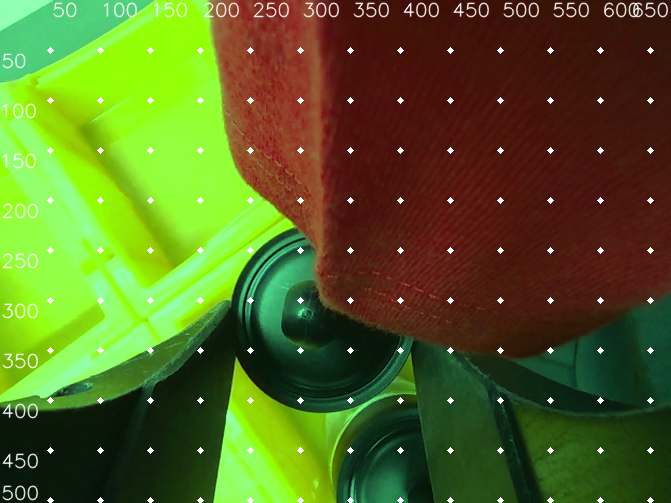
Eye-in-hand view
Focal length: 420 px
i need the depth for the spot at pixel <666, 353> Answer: The camera sees the spot at pixel <666, 353> at a depth of 14.4cm.
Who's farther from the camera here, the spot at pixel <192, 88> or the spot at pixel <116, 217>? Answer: Of the two, the spot at pixel <192, 88> and the spot at pixel <116, 217>, the farther is the spot at pixel <192, 88>.
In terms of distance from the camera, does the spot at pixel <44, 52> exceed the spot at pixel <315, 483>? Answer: Yep
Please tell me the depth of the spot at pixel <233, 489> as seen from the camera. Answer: The picture puts the spot at pixel <233, 489> at a depth of 17.7cm.
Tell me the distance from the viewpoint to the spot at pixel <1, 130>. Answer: The camera sees the spot at pixel <1, 130> at a depth of 20.0cm.
